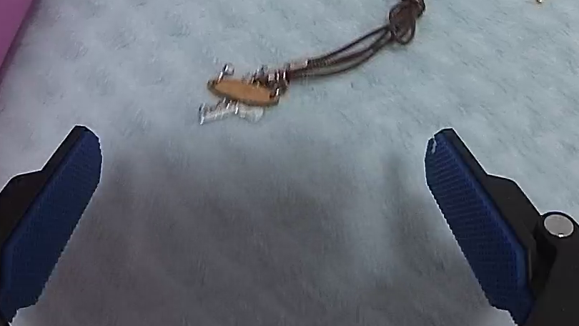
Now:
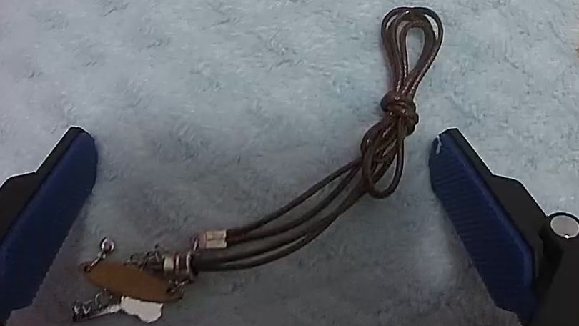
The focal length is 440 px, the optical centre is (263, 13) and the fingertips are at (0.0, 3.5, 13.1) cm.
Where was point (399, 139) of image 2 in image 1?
[412, 17]
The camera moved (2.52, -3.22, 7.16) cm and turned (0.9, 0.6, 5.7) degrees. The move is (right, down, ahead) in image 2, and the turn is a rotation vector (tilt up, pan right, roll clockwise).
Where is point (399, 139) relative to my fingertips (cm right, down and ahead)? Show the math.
Match in image 1: (412, 17)
Lens distortion: noticeable, but triangulation still works here
Corrected for the turn = (412, 17) rotated by (-0.9, -0.6, -5.7) degrees = (407, 9)
Shift in y = 9 - 139 = -130 px
Pixels from centre = 9 - 13 = -4 px
Depth = (focal length · move down - pixels from centre · move ahead) / shift = (440 · (-3.22) - (-4) · 7.16) / (-130) = (-1416.8 - (-28.64)) / (-130) = -1388.16 / (-130) = 10.7 cm
Right of the camera ≈ 3.5 cm
Down from the camera ≈ 3.3 cm
Offset = (right, down, depth) - fingertips = (3.5, 3.3, 10.7) - (0.0, 3.5, 13.1) = (3.5, -0.2, -2.4) cm
Between the fingers? maybe
